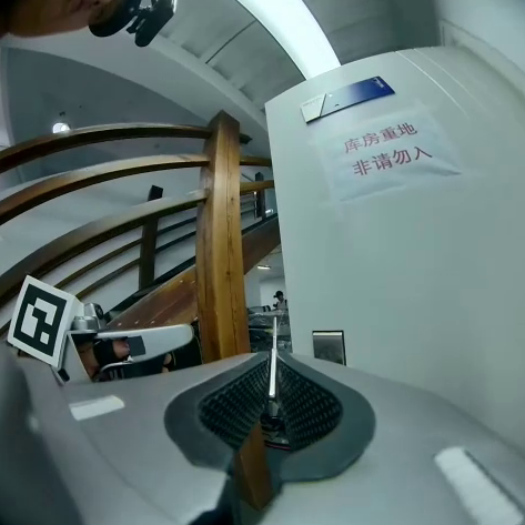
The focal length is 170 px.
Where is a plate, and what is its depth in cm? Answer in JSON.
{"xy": [327, 346], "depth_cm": 34.9}
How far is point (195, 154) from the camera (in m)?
0.641
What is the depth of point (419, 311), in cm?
26.8
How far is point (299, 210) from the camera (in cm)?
41.4
